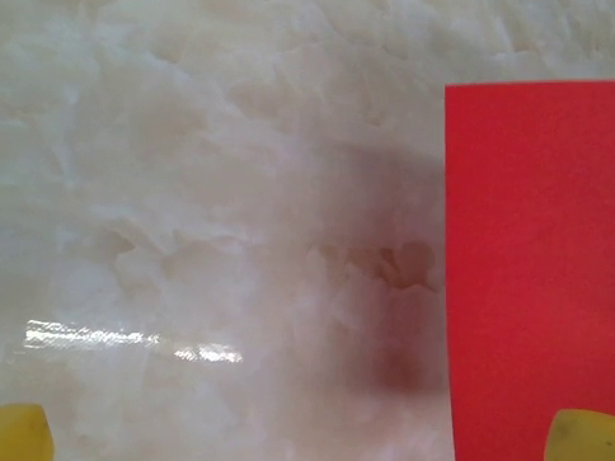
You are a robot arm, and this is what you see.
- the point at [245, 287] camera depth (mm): 208
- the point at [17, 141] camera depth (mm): 168
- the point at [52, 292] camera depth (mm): 168
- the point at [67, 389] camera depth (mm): 166
